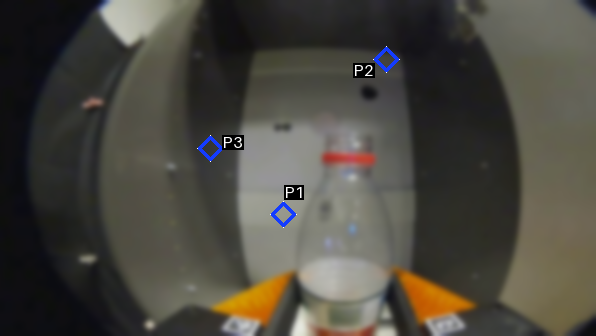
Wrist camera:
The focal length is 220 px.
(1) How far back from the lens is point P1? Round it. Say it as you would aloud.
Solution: fifteen inches
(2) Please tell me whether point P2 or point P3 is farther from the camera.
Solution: point P2
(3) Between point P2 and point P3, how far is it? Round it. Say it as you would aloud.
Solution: seventeen inches
